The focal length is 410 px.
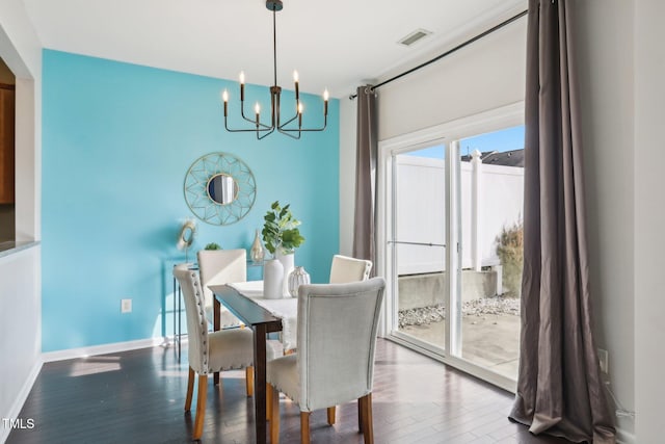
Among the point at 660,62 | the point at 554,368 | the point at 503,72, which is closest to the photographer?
the point at 660,62

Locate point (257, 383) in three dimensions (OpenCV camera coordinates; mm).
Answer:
(-376, 804, 2021)

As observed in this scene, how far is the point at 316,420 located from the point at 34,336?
237 centimetres

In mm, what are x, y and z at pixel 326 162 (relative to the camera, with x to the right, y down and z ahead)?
(-67, -696, 4762)

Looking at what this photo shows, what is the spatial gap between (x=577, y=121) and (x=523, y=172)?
26.5 inches

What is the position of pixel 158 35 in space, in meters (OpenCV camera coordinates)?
(-1.38, -1.47, 3.20)

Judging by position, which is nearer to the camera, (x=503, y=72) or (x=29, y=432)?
(x=29, y=432)

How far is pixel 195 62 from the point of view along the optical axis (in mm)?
3742

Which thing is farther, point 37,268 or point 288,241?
point 37,268

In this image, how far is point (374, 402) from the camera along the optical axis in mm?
2688

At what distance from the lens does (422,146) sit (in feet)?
12.3

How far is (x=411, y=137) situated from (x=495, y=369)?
2.07 m

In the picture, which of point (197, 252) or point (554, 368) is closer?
point (554, 368)

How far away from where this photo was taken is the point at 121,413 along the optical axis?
2.54 metres

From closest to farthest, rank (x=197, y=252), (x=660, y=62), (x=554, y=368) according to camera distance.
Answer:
1. (x=660, y=62)
2. (x=554, y=368)
3. (x=197, y=252)

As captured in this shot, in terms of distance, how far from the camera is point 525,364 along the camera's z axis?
249 centimetres

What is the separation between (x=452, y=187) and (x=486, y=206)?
335mm

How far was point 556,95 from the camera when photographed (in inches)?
93.6

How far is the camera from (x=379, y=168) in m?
4.16

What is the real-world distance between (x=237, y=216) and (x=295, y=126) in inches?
48.5

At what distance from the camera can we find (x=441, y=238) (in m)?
3.57

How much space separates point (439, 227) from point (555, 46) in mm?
1661

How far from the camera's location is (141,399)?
2.71 m
